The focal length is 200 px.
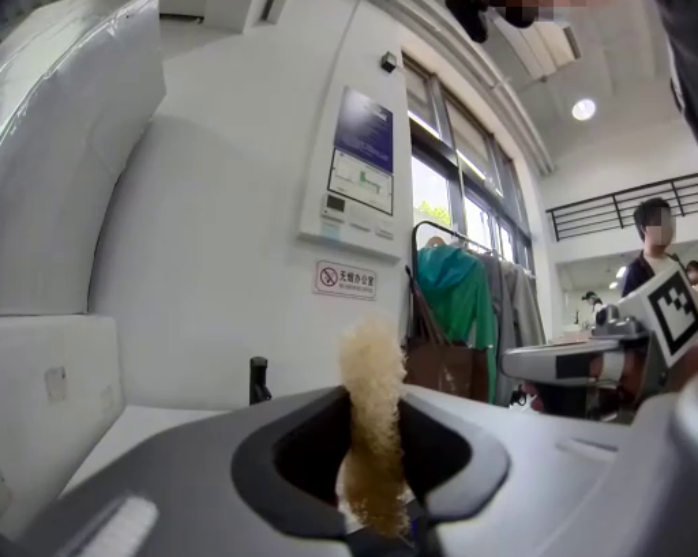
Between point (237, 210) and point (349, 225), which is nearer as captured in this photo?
point (237, 210)

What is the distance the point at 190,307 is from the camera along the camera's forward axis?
0.47 meters

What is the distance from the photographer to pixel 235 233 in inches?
22.14

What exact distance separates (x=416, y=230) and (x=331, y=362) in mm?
652

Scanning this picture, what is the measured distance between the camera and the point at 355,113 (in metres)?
0.82

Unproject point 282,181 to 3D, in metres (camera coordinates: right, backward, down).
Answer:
(-0.226, -0.656, -0.331)

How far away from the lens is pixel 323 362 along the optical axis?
0.64 m

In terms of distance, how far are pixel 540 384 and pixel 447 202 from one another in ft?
6.69

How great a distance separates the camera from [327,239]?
0.68 m

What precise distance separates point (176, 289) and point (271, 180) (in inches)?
17.42

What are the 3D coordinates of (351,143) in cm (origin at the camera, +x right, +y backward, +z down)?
(0.4, -78.1, -56.7)

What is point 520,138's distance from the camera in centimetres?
300.4

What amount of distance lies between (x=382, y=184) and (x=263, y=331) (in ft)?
2.39

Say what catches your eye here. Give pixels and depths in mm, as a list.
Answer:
- sponge (371,420): 77 mm

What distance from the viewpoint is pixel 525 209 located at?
319.4cm

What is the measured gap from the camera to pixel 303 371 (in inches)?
23.82

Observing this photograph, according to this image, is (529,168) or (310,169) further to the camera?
(529,168)
